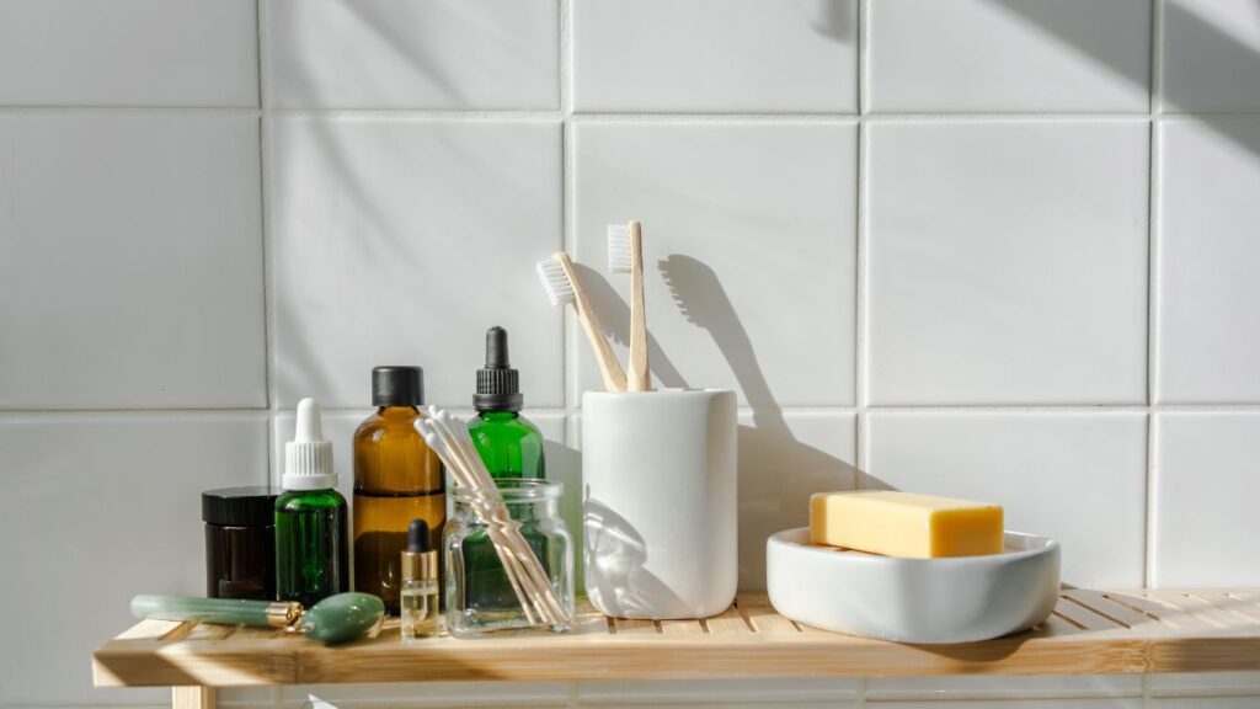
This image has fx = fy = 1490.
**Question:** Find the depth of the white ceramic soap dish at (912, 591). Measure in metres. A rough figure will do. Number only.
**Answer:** 0.66

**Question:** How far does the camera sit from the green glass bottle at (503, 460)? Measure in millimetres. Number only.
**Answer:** 750

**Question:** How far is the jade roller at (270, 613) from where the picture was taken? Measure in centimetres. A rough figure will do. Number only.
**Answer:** 69

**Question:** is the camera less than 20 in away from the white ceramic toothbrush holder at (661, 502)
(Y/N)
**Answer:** N.

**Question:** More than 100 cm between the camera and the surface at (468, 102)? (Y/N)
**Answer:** N.

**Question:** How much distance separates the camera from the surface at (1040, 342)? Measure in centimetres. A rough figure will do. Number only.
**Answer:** 80

